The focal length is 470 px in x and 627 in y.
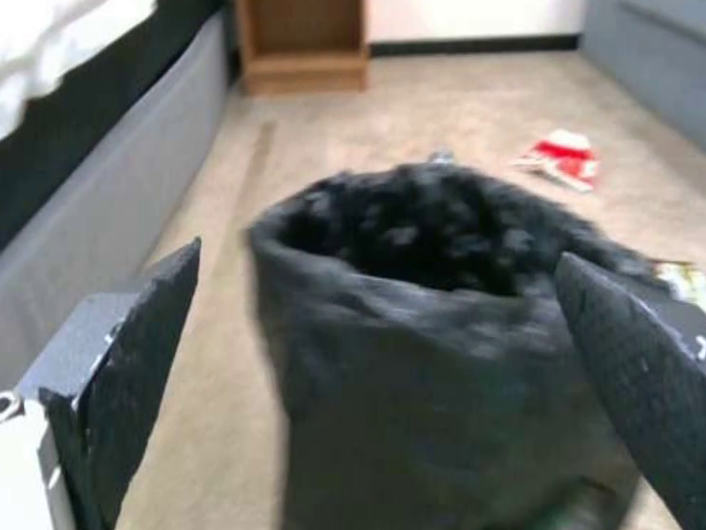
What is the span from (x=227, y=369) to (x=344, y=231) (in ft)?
1.06

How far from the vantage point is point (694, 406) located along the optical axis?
0.09 metres

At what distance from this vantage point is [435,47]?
1.78 metres

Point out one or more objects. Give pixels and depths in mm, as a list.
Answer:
- trash bin (437, 353): 189 mm

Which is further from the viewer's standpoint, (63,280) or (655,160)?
(655,160)

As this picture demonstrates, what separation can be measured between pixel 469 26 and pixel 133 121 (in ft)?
4.36

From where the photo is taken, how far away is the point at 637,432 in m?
0.10

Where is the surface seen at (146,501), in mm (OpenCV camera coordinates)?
(-232, 199, 513)

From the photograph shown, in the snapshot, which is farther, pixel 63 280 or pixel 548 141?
pixel 548 141

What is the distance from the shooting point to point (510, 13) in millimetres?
1734

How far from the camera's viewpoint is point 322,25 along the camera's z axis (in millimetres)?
1619

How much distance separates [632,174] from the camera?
1.05m

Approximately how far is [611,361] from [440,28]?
1.79 metres

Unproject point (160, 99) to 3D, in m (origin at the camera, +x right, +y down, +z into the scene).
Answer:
(-0.385, -0.248, 0.915)

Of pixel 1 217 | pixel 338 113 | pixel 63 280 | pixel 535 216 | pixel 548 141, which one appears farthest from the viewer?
pixel 338 113

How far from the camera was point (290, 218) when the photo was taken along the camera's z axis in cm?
36.2

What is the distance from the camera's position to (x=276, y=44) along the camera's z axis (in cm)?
164.0

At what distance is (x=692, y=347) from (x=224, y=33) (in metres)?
1.49
